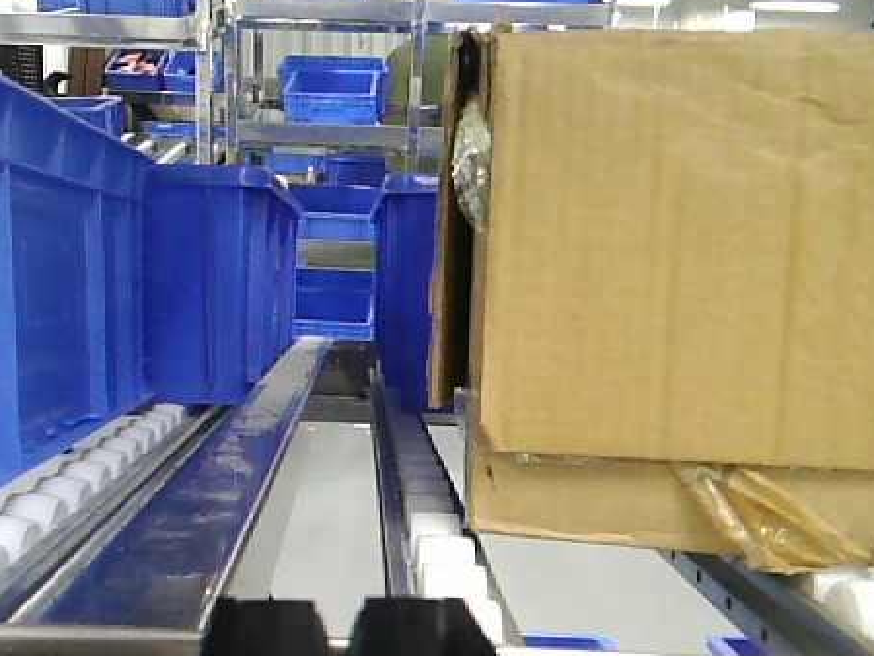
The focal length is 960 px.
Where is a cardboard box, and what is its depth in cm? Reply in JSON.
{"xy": [713, 273], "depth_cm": 34.1}
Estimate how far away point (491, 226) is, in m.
0.35
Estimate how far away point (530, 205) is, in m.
0.35
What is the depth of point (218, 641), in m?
0.10
